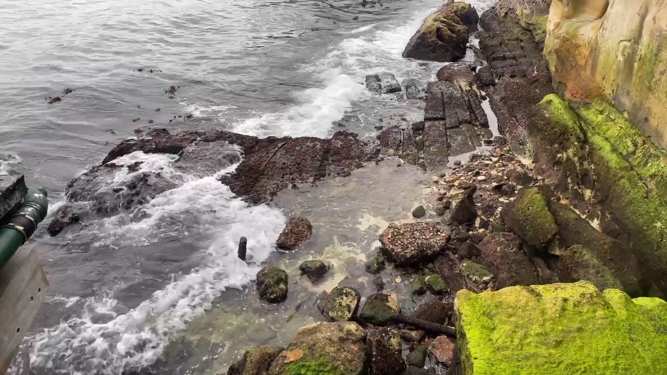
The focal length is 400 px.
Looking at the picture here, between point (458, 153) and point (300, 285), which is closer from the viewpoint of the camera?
point (300, 285)

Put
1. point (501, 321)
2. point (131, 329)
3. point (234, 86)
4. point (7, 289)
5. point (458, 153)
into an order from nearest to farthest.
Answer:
point (501, 321) → point (7, 289) → point (131, 329) → point (458, 153) → point (234, 86)

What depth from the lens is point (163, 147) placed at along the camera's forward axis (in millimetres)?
13547

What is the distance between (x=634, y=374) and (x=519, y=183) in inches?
284

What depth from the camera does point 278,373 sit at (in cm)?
581

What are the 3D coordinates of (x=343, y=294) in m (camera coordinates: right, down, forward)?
(0.19, 2.17, 7.99)

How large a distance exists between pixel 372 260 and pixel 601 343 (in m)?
5.04

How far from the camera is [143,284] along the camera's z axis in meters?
8.86

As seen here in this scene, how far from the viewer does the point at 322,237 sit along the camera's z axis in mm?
9984

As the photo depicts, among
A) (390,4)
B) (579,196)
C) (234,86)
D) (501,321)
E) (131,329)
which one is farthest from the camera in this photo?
(390,4)

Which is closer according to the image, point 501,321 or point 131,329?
point 501,321

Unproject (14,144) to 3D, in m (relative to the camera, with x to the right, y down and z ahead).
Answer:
(-11.54, -1.56, 14.28)

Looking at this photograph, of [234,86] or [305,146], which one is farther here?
[234,86]

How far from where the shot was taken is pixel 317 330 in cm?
649

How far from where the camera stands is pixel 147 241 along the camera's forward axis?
32.8 ft

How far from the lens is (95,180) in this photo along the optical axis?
1179 centimetres

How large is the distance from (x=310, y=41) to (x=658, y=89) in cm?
2070

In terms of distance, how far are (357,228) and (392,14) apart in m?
26.2

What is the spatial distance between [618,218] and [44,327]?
37.9 feet

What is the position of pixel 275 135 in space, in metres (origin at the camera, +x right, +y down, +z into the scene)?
(-2.16, -1.93, 14.75)

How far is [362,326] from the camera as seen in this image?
7695mm

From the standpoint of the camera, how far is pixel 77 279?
29.4 feet

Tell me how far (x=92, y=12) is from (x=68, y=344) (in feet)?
95.5
